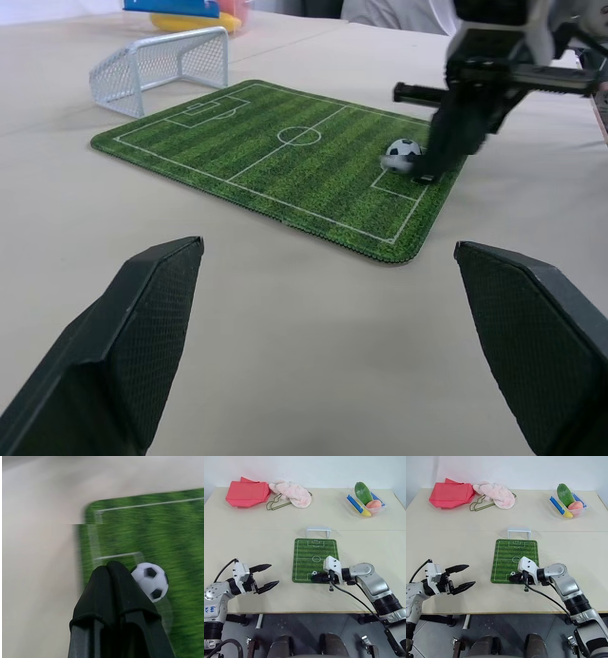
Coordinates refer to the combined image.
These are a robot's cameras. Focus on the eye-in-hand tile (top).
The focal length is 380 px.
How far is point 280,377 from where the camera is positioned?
125 millimetres

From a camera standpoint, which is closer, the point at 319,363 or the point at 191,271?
the point at 191,271

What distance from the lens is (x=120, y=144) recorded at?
26.1cm

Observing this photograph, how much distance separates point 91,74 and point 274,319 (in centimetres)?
26.9

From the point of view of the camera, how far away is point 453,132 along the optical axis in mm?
216

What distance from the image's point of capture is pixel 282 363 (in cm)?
12.9

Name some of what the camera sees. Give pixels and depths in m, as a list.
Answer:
- netted goal [162, 65]: 0.350 m

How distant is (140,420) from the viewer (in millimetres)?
64

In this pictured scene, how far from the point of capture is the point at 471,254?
0.313ft

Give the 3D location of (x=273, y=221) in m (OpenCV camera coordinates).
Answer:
(-0.016, -0.004, 0.200)

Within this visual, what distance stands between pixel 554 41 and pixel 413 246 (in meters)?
0.156

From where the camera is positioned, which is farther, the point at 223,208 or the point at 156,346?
the point at 223,208

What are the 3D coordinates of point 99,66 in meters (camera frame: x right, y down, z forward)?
(-0.157, -0.125, 0.285)

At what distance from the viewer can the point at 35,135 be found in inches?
10.62

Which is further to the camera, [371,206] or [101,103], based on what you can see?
[101,103]

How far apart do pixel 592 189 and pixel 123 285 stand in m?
0.299

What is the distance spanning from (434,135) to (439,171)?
21 mm

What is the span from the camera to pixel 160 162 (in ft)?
0.799
